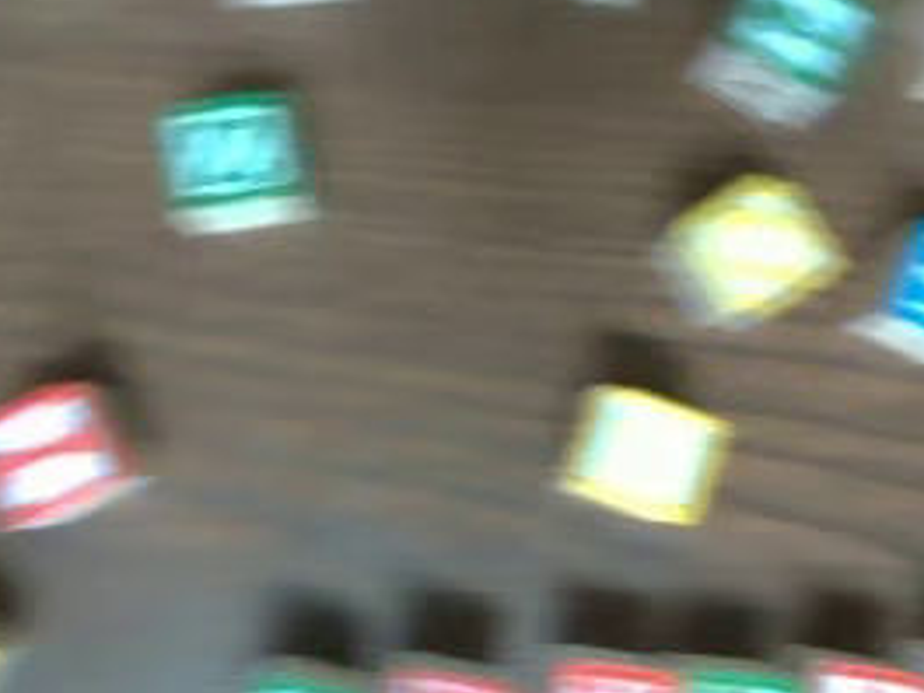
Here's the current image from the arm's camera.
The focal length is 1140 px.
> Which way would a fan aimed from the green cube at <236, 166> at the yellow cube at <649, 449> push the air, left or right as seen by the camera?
Right
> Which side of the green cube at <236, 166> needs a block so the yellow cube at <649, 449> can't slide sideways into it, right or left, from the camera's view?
Right
